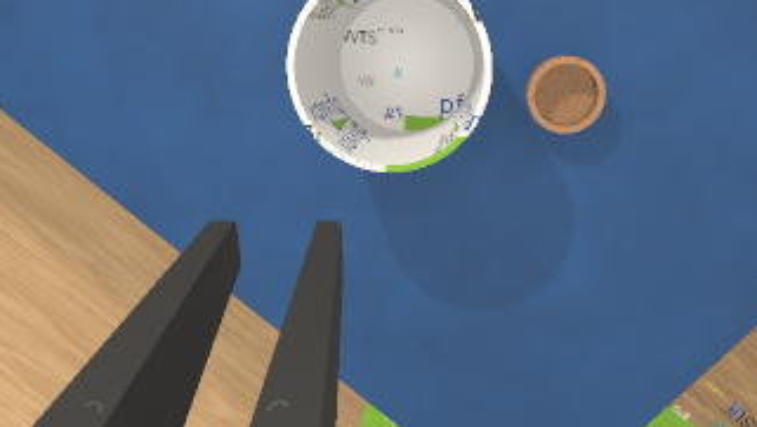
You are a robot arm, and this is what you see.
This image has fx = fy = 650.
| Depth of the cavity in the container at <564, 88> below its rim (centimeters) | 1.4 |
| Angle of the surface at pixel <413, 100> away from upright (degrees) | 90 |
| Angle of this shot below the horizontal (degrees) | 72 |
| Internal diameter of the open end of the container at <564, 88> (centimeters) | 3.1 |
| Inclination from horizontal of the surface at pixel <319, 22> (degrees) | 87 |
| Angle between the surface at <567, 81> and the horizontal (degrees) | 1 |
